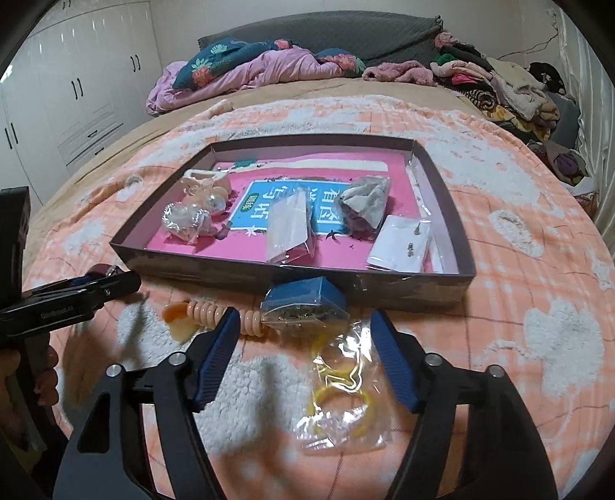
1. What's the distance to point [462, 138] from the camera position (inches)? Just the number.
14.5
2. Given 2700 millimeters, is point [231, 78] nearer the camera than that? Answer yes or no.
yes
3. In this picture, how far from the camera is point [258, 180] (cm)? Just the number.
27.3
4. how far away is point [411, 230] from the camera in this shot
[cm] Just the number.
17.8
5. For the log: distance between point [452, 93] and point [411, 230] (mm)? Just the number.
1491
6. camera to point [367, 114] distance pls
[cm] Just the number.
47.7
